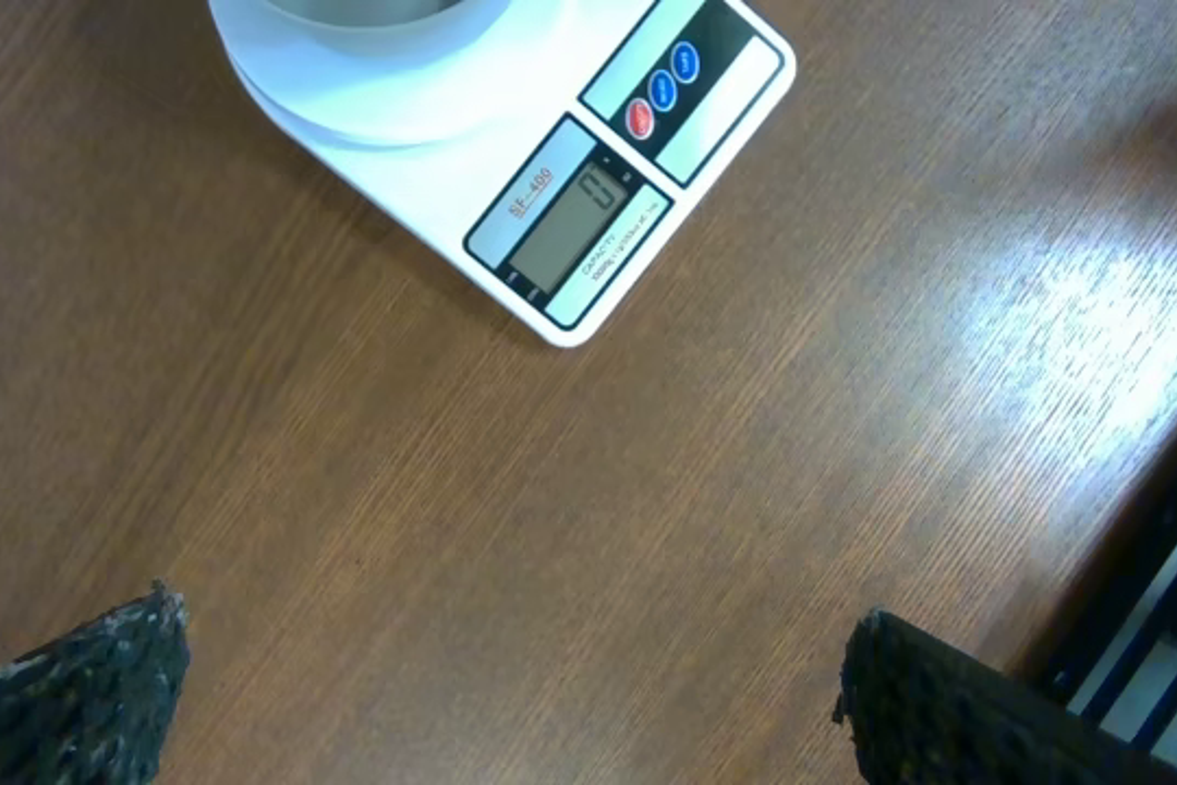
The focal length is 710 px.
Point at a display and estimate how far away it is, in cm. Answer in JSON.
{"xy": [591, 199], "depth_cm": 27.9}
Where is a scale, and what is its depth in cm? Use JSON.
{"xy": [537, 123], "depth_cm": 27.6}
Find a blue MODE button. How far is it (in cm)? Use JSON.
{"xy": [683, 55], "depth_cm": 27.9}
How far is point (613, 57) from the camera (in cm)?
27.7
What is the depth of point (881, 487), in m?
0.288
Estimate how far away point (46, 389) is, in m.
0.303
